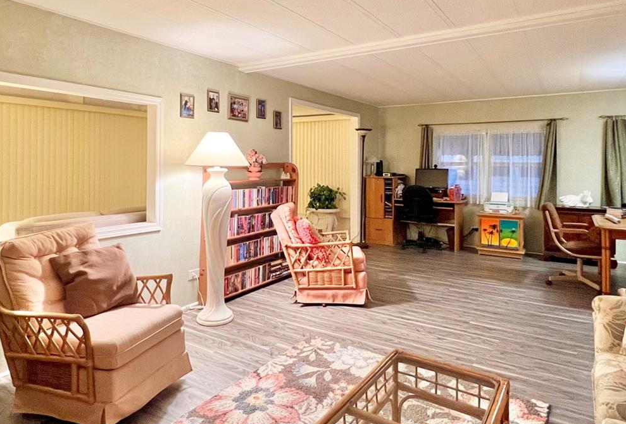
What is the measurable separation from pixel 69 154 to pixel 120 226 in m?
2.43

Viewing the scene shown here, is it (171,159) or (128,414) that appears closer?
(128,414)

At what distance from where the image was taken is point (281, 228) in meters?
4.14

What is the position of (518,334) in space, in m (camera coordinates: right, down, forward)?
(1.61, 0.96, 3.28)

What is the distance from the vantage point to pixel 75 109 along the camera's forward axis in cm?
500

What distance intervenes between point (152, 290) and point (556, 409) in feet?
9.20

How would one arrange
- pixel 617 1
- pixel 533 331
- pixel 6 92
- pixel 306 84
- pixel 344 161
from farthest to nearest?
1. pixel 344 161
2. pixel 306 84
3. pixel 6 92
4. pixel 533 331
5. pixel 617 1

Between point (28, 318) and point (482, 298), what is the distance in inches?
150

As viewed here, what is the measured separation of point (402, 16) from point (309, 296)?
2.57 m

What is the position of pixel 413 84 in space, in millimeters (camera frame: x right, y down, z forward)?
(1302, -1657, 5385)

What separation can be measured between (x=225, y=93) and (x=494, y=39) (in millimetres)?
2522

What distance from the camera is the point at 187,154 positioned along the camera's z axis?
12.6 feet

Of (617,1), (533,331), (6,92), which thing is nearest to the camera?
(617,1)

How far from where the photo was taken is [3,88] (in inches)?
163

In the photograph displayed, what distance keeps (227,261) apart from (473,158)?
15.1ft

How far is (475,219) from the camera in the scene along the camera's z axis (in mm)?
6843

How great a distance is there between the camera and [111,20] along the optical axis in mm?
2951

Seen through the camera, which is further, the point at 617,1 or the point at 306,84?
the point at 306,84

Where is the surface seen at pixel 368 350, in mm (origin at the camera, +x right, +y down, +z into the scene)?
(395, 992, 2969)

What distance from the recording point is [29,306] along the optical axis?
2.13 meters

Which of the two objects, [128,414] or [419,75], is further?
[419,75]

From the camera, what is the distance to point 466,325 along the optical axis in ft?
11.3

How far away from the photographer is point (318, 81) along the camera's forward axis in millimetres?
5181
